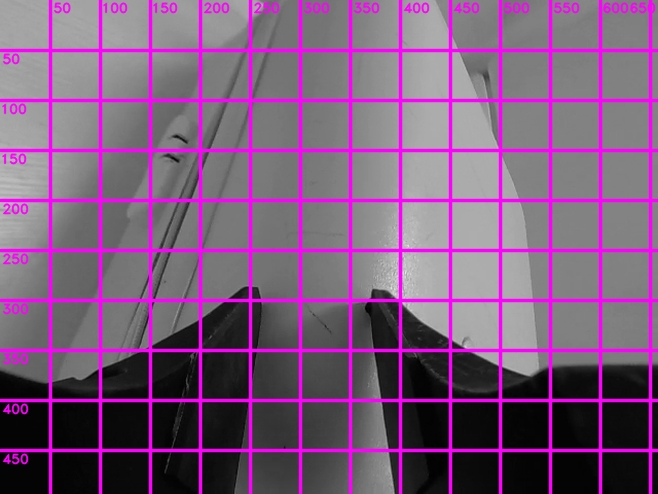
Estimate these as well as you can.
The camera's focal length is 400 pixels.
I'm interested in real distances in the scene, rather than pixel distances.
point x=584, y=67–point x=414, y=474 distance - 86.9 cm.
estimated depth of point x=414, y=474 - 7.9 cm.
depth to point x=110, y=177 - 30.0 cm.
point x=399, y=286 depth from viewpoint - 17.0 cm.
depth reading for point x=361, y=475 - 13.4 cm.
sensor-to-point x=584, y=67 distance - 72.3 cm.
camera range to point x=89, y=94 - 29.6 cm.
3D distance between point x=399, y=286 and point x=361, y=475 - 7.3 cm.
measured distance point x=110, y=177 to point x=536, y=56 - 79.7 cm.
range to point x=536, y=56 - 76.7 cm.
